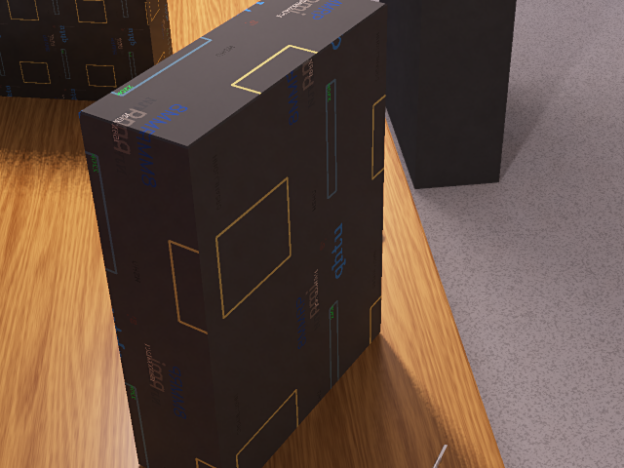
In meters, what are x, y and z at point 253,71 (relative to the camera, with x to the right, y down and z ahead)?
(-0.026, -0.072, 0.467)

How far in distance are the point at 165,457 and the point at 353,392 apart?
4.69 inches

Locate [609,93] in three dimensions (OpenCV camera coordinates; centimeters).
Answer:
(76.3, -36.1, 270.8)

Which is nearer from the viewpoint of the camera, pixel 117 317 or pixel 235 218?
pixel 235 218

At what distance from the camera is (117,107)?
0.44 m

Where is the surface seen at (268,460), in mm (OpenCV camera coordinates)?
(-23, 122, 567)

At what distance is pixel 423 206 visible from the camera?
230.9cm

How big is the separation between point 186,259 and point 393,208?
328mm

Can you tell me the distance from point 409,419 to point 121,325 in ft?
0.58

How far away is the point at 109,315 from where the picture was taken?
668 millimetres

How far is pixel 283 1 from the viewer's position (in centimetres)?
52.8

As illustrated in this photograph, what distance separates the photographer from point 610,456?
5.617 ft

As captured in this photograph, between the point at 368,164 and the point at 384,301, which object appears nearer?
the point at 368,164

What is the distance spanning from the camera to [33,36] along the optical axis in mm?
871

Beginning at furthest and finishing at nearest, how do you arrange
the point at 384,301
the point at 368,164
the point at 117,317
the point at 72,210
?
the point at 72,210 > the point at 384,301 > the point at 368,164 > the point at 117,317

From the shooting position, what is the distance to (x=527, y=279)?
82.37 inches

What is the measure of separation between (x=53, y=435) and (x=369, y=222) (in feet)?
0.69

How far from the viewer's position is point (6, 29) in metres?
0.87

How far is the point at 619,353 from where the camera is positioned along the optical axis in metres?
1.91

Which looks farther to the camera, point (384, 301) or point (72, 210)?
point (72, 210)

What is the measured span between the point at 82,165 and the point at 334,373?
1.025 ft

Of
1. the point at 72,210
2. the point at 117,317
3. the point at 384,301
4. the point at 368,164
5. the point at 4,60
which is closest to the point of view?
the point at 117,317
